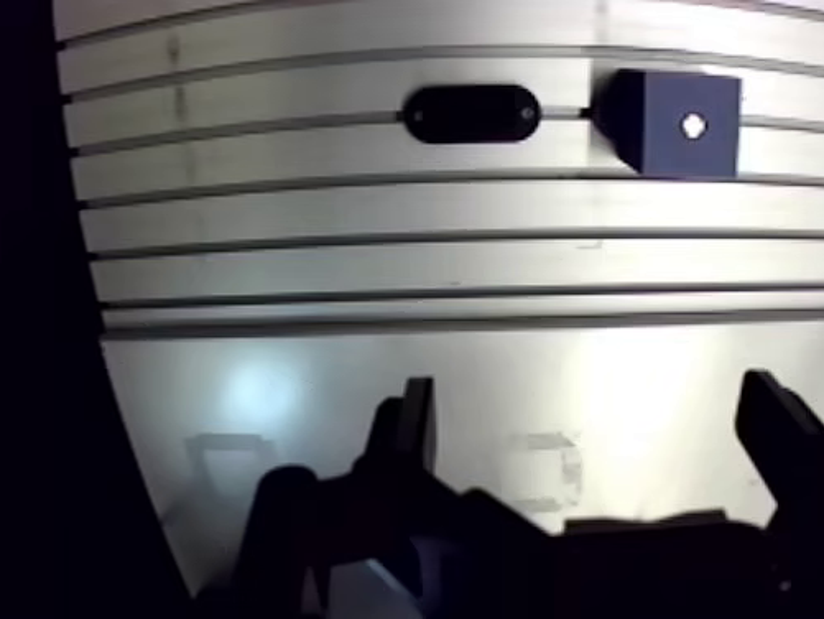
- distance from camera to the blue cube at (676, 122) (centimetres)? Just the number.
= 41.2
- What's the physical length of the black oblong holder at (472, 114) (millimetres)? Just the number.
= 111
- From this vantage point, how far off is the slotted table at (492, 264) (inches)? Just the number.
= 20.6
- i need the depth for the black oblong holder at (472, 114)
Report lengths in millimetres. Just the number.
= 459
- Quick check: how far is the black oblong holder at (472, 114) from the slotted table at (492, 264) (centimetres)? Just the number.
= 12.8
